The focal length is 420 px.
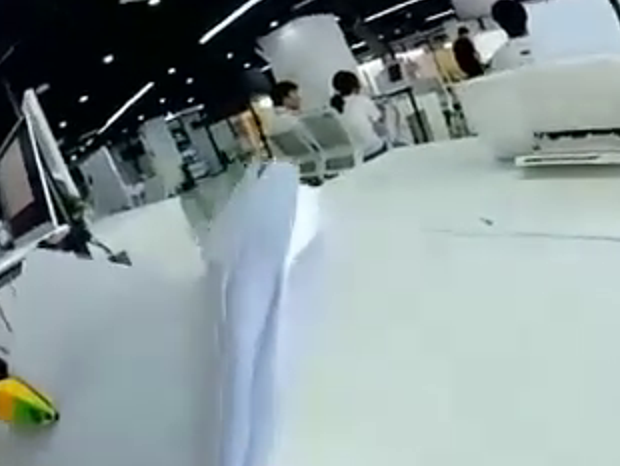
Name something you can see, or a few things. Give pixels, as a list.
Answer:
- white printer [577,109]

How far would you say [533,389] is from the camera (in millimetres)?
200

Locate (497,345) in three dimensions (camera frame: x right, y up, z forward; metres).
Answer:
(0.124, -0.065, 0.248)

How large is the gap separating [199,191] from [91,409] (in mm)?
5345

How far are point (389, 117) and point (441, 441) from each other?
10.844ft

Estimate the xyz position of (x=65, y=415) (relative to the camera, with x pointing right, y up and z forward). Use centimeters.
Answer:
(-14.9, -11.2, 21.1)

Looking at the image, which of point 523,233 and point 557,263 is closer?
point 557,263

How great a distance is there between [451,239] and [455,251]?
0.119 feet

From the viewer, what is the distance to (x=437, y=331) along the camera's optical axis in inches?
11.29

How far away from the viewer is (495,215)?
463 millimetres

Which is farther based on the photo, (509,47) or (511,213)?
(509,47)

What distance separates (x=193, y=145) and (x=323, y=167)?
249.5 centimetres

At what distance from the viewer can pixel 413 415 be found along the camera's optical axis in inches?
8.44

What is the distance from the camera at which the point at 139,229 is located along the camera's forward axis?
1.927 m

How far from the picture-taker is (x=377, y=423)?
0.710 ft

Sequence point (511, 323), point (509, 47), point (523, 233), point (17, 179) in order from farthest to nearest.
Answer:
point (509, 47)
point (17, 179)
point (523, 233)
point (511, 323)

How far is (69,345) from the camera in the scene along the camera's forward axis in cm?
21.9

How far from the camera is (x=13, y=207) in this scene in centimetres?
79.2
